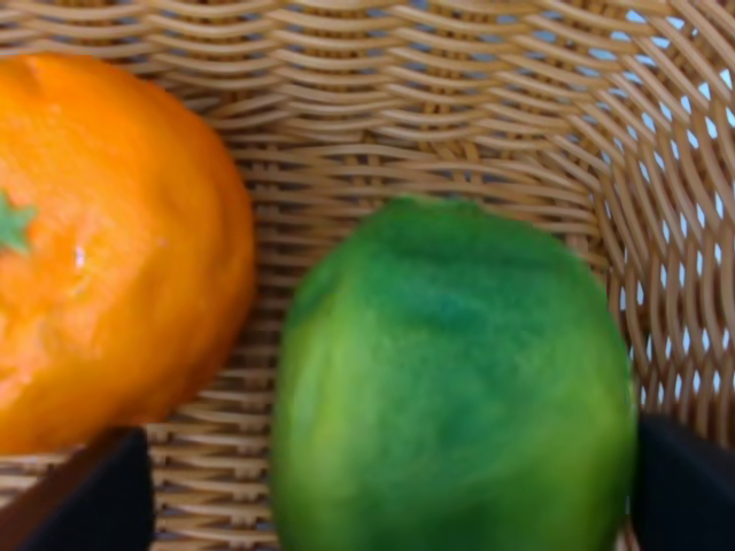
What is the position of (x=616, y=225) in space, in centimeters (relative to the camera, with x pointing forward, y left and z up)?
(19.0, -6.8, 1.5)

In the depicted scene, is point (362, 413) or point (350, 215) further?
point (350, 215)

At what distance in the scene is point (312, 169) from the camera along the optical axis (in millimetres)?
186

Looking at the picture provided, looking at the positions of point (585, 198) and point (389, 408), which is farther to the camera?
point (585, 198)

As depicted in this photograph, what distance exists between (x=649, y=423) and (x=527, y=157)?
99 millimetres

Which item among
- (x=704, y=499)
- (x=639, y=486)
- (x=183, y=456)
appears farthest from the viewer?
(x=183, y=456)

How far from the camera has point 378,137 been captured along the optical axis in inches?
7.37

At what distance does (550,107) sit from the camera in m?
0.183

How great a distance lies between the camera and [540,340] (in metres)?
0.109

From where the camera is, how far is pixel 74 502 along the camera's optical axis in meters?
0.094

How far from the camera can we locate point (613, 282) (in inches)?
7.37

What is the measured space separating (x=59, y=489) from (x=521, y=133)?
142mm

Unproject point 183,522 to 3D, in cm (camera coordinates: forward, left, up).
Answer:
(17.1, 4.5, -5.9)

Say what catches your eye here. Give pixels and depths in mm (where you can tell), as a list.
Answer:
- basket floor (402,103): 182 mm
- green fruit (459,392)
- orange (105,241)

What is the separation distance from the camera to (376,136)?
7.37 inches

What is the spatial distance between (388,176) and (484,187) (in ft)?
0.087

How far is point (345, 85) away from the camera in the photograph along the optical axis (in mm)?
178

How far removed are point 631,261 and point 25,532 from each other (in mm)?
152
